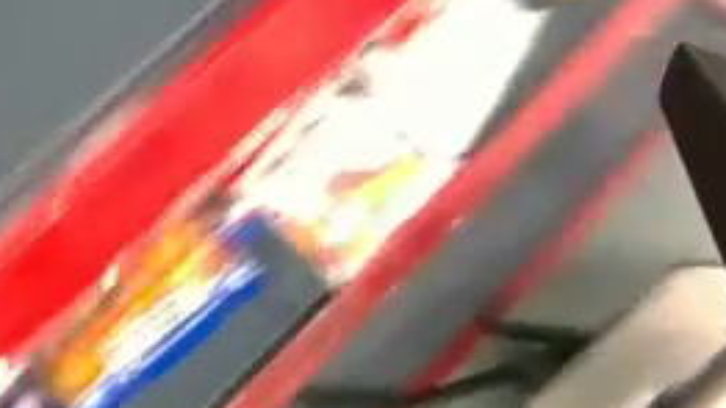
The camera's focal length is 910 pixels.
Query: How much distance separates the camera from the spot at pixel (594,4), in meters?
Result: about 0.756 m
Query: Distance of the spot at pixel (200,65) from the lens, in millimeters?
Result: about 282 mm
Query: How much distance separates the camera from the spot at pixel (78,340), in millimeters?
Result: about 642 mm
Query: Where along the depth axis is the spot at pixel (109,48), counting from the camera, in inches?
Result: about 11.3 in
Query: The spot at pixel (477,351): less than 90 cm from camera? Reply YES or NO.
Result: NO
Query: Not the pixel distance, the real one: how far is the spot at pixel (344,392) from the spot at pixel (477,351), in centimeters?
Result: about 16.9 cm
